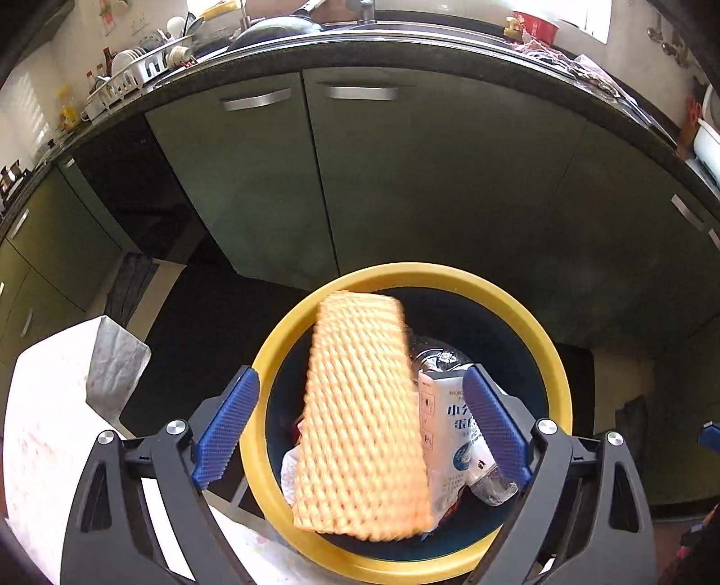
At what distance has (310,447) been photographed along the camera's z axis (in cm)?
11.8

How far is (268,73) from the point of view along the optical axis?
284 mm

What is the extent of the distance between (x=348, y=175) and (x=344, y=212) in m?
0.095

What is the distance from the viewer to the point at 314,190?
0.484 metres

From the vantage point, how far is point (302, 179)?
1.531ft

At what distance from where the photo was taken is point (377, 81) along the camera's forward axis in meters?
0.275

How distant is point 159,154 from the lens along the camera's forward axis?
0.462m

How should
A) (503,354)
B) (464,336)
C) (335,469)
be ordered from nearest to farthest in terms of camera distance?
(335,469) < (503,354) < (464,336)

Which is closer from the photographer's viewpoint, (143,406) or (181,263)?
(143,406)

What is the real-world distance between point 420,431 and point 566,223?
17.21 inches

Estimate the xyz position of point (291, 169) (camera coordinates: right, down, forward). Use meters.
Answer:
(-0.119, -0.228, 0.451)

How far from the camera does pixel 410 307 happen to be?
0.223 meters

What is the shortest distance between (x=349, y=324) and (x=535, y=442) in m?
0.121

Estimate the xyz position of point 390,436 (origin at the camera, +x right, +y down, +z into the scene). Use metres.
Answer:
(0.016, 0.067, 0.120)

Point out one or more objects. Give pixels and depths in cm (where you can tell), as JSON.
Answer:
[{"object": "orange foam net sleeve", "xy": [362, 414]}, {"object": "white carton", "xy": [449, 446], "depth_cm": 12.7}, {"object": "yellow-rimmed dark trash bin", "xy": [557, 374], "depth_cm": 15.3}]

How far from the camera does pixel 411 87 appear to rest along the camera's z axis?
0.886 ft

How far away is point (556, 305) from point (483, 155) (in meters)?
0.449

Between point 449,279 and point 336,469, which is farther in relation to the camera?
point 449,279
